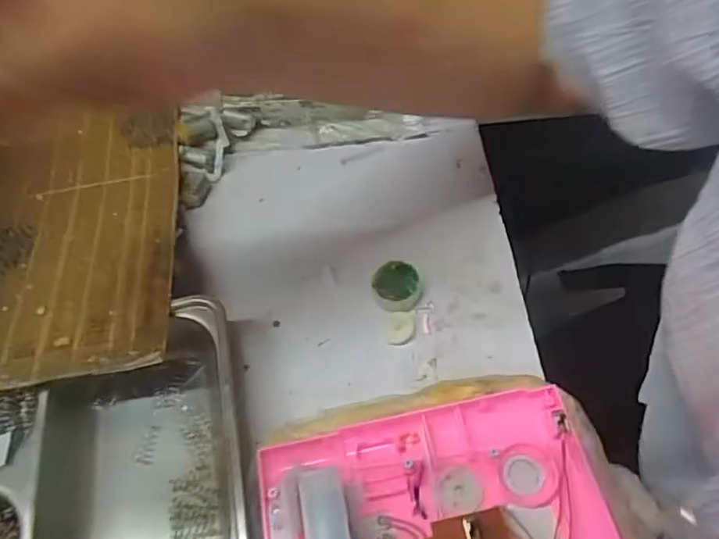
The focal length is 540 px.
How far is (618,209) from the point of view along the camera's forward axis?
933 mm

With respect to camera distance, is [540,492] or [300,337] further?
[300,337]

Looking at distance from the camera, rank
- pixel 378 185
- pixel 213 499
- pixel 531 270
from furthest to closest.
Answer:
pixel 531 270 → pixel 378 185 → pixel 213 499

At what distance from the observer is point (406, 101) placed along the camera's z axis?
0.30 m

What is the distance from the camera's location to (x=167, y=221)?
1.289ft

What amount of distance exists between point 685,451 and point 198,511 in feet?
0.91

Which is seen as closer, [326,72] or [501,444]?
[326,72]

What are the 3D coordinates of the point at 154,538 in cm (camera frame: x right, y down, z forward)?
(-11.1, 14.6, 29.6)

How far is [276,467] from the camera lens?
281 millimetres

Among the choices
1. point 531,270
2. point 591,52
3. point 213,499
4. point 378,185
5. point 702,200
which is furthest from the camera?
point 531,270

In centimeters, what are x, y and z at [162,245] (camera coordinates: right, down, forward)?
(-13.5, -1.6, 37.3)

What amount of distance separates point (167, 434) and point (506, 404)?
20.1 centimetres

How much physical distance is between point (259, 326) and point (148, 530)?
137 millimetres

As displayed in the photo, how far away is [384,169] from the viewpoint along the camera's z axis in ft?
1.46

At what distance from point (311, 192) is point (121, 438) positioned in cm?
22.2

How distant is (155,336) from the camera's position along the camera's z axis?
32.3 cm

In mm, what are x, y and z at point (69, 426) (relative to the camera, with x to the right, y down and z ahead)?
(-177, 96, 333)

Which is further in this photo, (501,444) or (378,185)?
(378,185)

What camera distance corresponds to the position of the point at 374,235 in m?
0.41

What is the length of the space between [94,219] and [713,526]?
410 mm

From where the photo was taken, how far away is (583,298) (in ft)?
3.00

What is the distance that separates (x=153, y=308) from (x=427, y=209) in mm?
210

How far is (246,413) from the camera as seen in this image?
33.8 cm
